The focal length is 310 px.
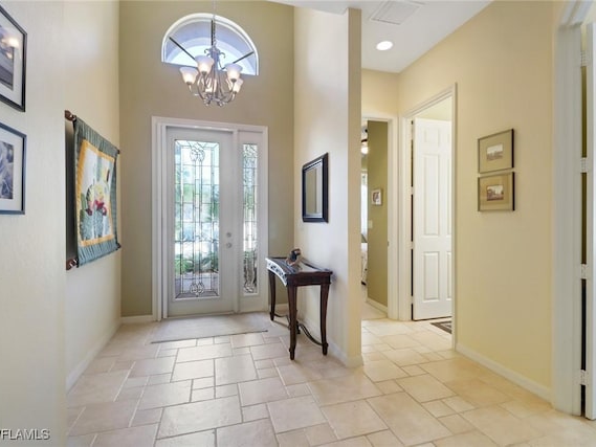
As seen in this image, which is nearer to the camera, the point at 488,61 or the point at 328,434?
the point at 328,434

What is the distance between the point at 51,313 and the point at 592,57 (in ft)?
11.0

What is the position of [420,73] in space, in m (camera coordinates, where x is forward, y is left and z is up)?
(3.53, -1.41, 1.72)

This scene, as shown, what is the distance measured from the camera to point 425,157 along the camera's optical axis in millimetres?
3878

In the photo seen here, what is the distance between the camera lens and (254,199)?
445 centimetres

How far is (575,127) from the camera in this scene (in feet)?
6.28

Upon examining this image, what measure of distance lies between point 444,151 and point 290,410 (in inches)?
136

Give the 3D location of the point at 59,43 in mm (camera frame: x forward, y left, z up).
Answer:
(1670, 1224, 927)

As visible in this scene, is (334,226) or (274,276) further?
(274,276)

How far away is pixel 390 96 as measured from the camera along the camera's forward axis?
3914mm

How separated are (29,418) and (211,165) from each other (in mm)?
3346

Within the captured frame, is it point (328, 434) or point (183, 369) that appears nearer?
point (328, 434)

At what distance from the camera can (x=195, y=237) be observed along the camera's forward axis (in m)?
4.26

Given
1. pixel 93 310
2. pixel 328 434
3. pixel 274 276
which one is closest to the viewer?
pixel 328 434

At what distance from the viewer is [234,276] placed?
4.39 m

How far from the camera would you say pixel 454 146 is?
3.02m

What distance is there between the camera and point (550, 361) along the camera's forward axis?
82.5 inches

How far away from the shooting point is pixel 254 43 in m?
4.40

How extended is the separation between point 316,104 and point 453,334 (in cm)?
283

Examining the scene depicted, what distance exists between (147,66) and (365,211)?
14.2 feet

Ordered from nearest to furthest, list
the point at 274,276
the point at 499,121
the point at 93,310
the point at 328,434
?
the point at 328,434 → the point at 499,121 → the point at 93,310 → the point at 274,276

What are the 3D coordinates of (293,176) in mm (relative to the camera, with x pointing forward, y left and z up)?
(4500, 53, 676)

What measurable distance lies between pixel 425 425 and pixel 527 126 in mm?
2201
